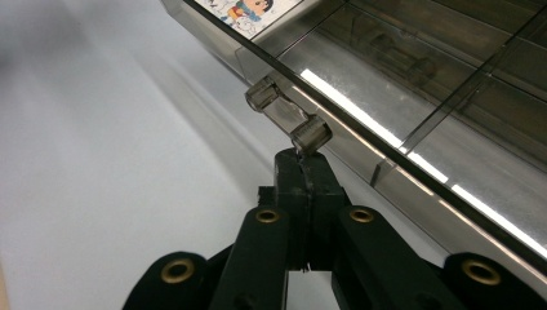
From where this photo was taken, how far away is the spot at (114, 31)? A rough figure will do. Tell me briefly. Around 22 cm.
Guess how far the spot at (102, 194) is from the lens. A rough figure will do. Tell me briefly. Somewhere near 15 cm.
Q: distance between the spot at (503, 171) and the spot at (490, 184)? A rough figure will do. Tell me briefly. approx 1 cm
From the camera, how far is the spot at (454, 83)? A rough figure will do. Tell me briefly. Around 13 cm.
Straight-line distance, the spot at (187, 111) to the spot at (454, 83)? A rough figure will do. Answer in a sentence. The distance is about 14 cm.
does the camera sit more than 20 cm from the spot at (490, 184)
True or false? False.
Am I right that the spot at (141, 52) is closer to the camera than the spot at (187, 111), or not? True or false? False.
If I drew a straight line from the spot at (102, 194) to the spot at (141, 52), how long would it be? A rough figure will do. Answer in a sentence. I get 11 cm.
